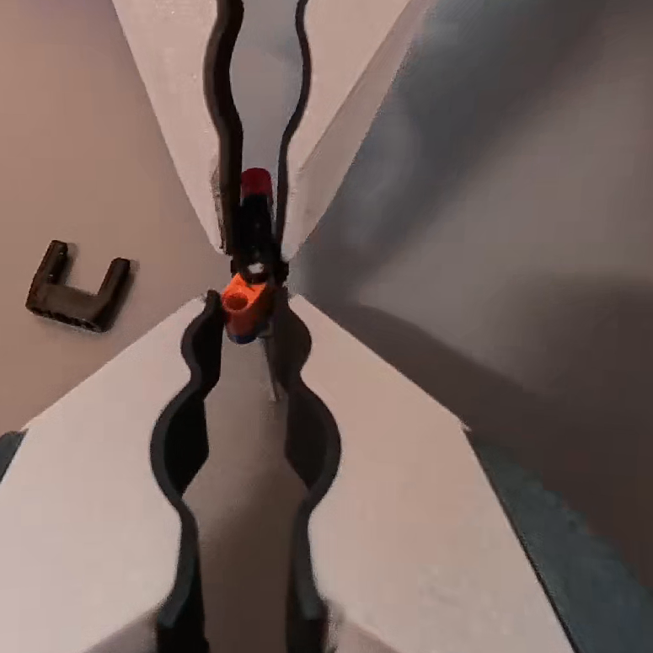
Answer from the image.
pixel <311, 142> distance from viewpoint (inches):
5.3
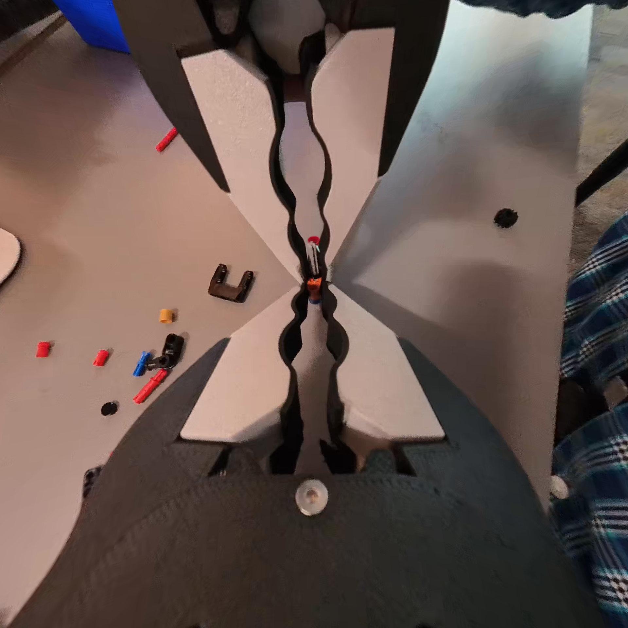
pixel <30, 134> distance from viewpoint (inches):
10.1
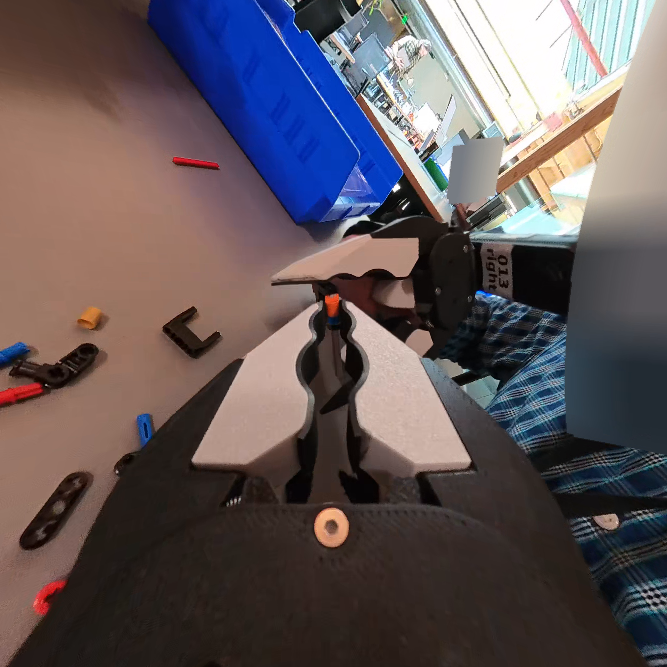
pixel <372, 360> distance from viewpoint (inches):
3.7
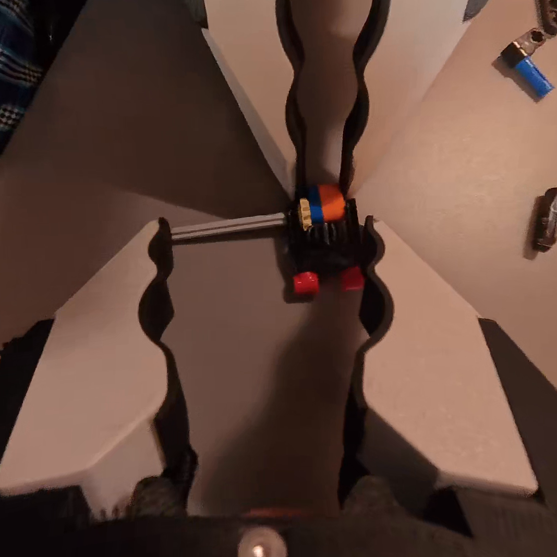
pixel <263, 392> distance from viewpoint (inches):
5.7
